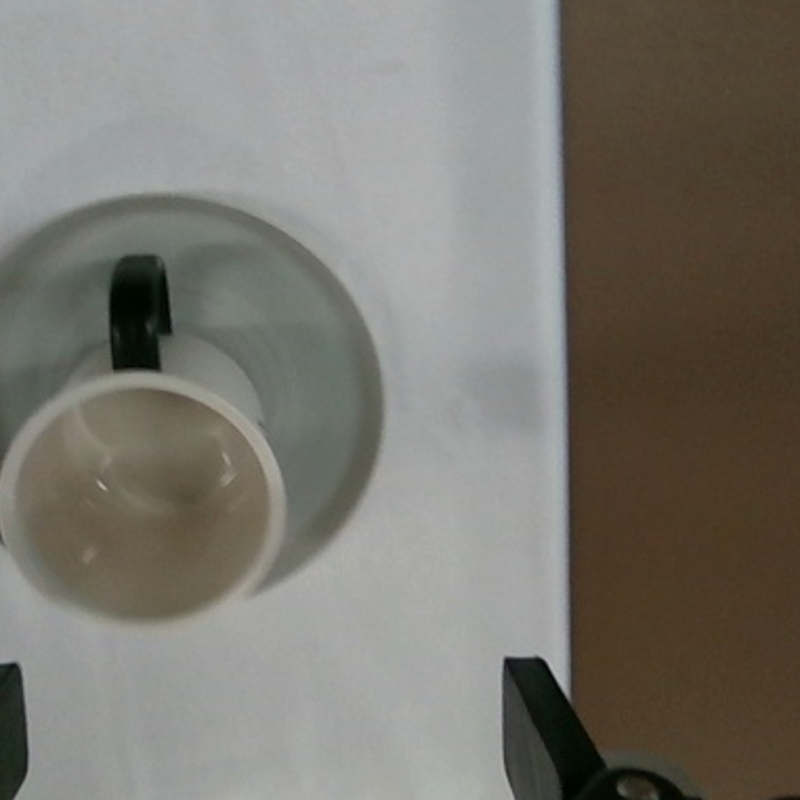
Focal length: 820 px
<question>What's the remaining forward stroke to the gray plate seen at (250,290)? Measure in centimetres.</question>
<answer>17.9 centimetres.</answer>
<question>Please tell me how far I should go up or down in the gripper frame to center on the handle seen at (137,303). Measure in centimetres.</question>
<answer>7.2 centimetres up.</answer>
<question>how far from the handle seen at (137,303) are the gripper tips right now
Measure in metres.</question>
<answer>0.157 metres.</answer>
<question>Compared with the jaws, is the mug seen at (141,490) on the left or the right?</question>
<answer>Left.</answer>
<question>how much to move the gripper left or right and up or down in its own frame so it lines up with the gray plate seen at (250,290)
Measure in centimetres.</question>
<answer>1.5 centimetres left and 7.6 centimetres up.</answer>
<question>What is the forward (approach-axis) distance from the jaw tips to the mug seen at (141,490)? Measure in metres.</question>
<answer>0.185 metres.</answer>
